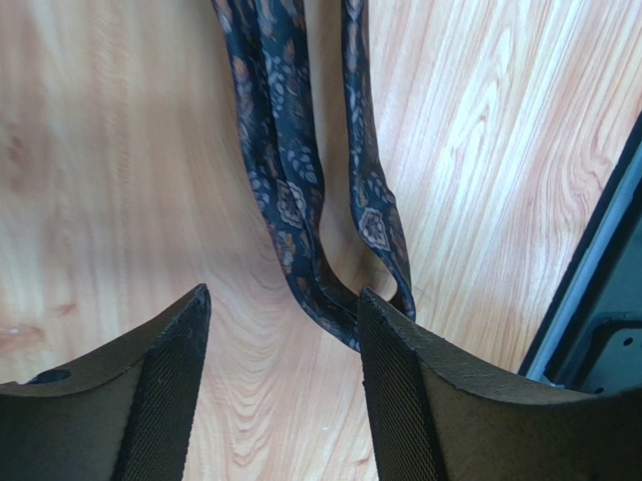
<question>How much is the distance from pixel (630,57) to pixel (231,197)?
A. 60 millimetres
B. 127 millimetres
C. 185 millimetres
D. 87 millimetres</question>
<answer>C</answer>
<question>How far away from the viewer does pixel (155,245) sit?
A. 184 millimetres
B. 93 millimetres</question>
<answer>A</answer>
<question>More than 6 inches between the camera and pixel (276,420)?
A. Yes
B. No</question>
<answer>A</answer>
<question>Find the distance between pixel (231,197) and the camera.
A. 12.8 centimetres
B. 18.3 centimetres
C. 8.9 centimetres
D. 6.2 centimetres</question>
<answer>B</answer>
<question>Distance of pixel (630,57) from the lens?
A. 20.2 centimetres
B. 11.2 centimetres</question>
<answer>A</answer>
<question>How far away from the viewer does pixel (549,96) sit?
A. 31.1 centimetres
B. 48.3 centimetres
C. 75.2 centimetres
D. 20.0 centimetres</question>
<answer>D</answer>
